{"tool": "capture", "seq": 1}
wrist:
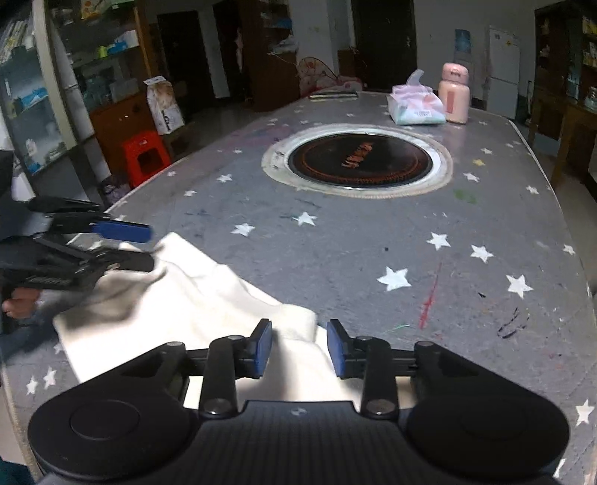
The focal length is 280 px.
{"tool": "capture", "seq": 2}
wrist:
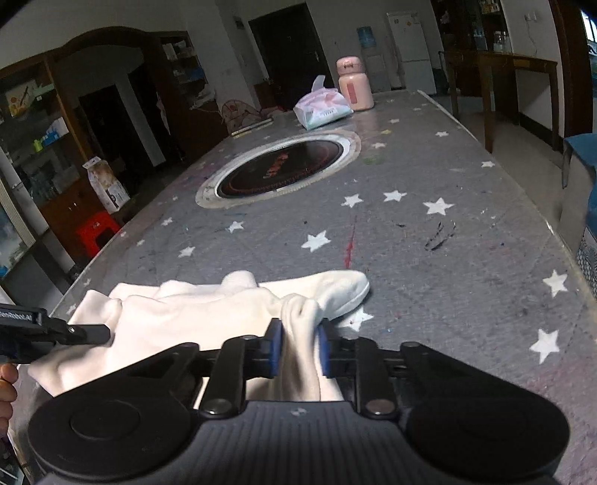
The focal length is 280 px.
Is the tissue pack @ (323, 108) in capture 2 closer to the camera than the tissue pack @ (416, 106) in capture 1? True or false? false
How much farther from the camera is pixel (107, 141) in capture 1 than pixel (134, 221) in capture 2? 101.9 centimeters
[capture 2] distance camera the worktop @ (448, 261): 18.7 centimeters
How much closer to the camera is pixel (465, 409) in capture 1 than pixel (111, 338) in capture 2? 14.3 centimeters
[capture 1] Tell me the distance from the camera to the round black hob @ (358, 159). 41.4 centimeters
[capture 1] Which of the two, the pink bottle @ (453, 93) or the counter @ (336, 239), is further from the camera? the pink bottle
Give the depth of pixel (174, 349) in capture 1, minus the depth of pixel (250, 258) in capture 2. -18.7 centimeters
